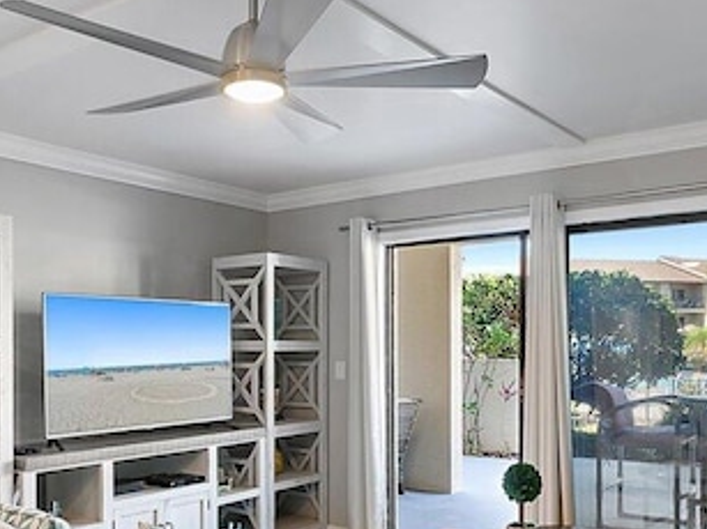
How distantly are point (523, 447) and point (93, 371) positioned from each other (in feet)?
7.62

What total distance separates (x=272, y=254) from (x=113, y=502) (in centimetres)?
188

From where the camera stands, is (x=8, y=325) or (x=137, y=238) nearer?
(x=8, y=325)

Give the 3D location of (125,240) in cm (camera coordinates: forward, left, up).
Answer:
(464, 133, 13)

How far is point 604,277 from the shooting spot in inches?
170

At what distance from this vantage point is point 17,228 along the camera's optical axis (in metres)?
4.12

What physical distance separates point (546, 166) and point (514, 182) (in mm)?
218

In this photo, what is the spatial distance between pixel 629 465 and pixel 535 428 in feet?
1.86

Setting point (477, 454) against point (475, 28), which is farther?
point (477, 454)

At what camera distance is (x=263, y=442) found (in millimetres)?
4735

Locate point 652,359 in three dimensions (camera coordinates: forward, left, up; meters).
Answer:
(4.16, -1.61, -0.52)

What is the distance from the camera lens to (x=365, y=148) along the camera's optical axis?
4314mm

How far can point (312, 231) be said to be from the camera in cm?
540

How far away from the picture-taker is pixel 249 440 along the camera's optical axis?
4.64 m

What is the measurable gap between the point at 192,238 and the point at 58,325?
4.34ft

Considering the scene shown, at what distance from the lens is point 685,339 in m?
4.06

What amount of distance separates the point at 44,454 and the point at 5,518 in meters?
1.78

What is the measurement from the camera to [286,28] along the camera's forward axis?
195 centimetres

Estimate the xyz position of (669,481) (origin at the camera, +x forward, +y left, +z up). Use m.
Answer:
(4.08, -1.68, -1.16)

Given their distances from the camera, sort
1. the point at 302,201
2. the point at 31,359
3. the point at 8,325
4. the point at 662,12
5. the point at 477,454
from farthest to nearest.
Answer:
1. the point at 477,454
2. the point at 302,201
3. the point at 31,359
4. the point at 8,325
5. the point at 662,12

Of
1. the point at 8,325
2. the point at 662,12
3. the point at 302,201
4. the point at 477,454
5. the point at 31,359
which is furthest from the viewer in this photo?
the point at 477,454

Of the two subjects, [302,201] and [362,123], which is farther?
[302,201]

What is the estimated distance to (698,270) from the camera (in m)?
4.05
